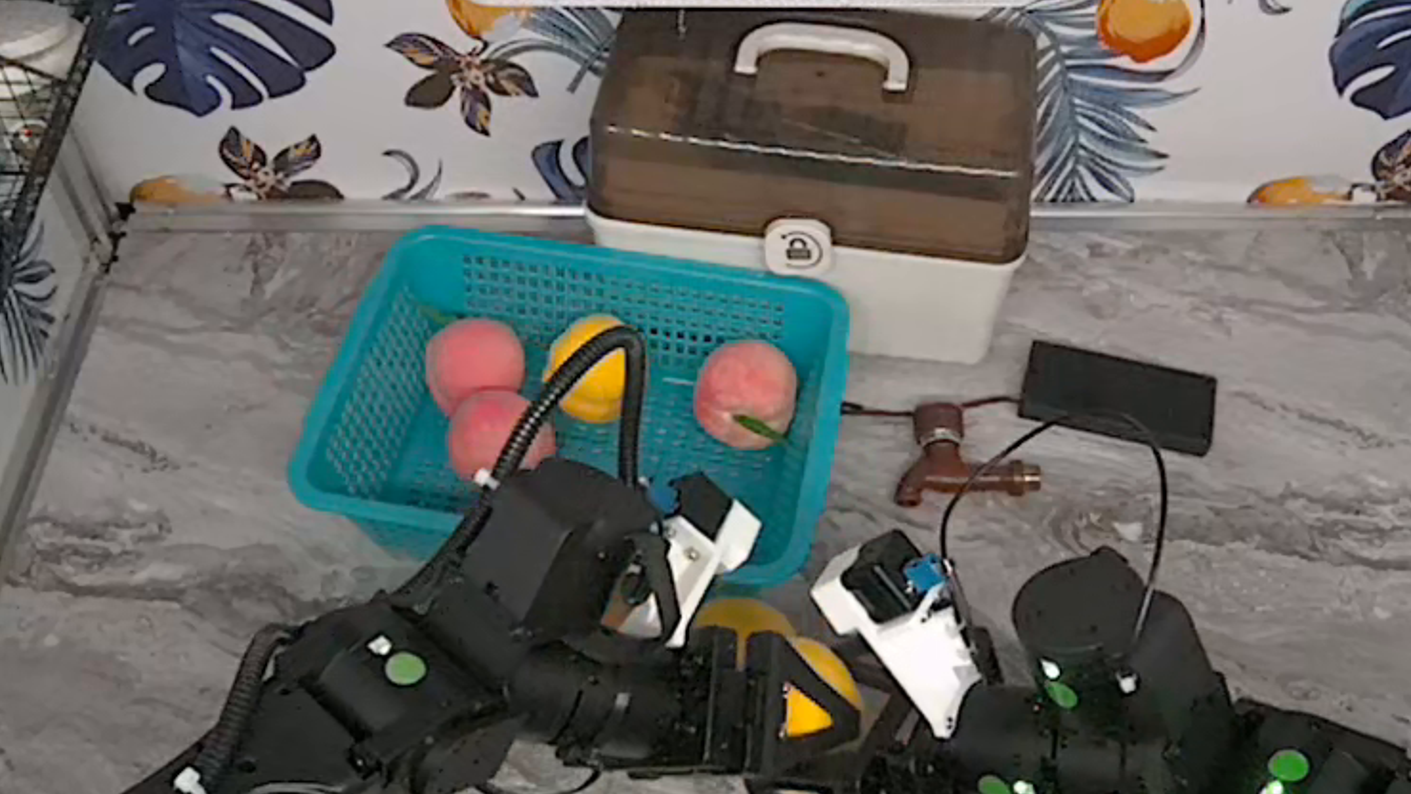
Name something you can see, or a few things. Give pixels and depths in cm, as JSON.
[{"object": "pink peach with leaf", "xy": [478, 354], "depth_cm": 105.6}, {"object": "white brown storage box", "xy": [884, 144], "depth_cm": 109.5}, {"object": "maroon brass faucet", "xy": [942, 428], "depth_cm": 106.9}, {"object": "black battery box", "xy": [1098, 392], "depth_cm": 110.0}]
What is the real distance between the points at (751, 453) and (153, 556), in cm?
44.1
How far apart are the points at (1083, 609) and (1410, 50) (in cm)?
77.9
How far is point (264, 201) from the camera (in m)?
1.288
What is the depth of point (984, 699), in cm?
67.0
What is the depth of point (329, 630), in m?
0.572
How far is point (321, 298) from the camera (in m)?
1.185
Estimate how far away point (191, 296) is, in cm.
118.8
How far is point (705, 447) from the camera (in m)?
1.084
